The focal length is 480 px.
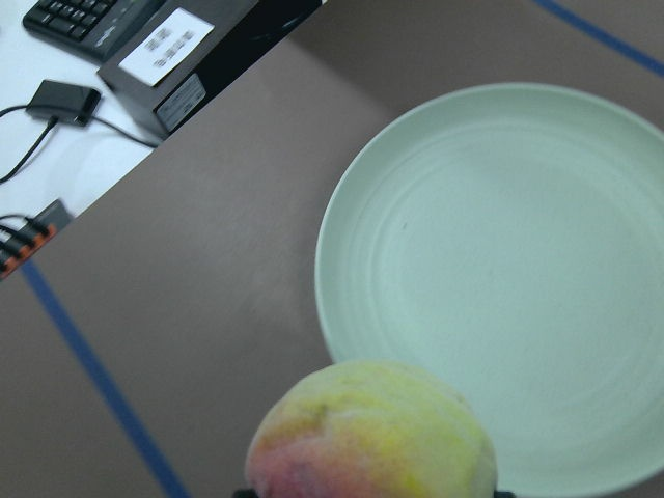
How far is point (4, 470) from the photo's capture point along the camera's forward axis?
28.5 centimetres

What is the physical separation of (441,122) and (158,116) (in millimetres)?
259

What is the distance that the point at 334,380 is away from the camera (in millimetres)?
155

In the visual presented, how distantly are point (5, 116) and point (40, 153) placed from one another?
7.3cm

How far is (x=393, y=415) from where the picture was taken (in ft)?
0.462

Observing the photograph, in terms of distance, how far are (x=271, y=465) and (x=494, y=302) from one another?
0.609 ft

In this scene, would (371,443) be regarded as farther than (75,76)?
No

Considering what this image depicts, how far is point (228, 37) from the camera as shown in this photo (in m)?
0.446

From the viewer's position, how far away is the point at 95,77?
525 mm

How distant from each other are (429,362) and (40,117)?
1.587 ft

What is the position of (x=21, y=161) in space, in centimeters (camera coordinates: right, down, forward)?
(-32.1, -8.9, 49.3)

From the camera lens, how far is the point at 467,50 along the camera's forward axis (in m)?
0.362

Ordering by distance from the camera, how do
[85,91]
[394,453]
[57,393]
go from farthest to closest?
[85,91] → [57,393] → [394,453]

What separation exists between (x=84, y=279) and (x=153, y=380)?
0.296 ft

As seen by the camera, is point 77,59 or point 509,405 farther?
point 77,59

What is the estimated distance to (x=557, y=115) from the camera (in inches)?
12.16

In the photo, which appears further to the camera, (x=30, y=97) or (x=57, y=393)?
(x=30, y=97)

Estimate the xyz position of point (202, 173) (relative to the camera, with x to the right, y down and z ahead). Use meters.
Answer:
(-0.094, -0.054, 0.349)

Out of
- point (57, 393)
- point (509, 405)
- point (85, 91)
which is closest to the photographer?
point (509, 405)

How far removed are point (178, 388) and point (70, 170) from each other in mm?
306

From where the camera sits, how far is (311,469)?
0.133m

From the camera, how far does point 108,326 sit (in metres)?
0.313

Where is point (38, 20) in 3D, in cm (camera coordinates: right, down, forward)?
(-33.9, -26.3, 55.0)
